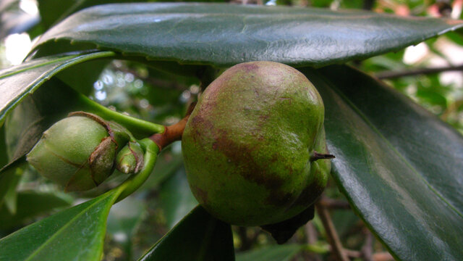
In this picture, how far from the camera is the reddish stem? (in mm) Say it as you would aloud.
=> One hundred seventeen millimetres
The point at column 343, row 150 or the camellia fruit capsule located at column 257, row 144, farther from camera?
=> The point at column 343, row 150
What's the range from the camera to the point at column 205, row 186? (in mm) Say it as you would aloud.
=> One hundred one millimetres
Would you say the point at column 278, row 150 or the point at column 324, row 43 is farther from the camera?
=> The point at column 324, row 43
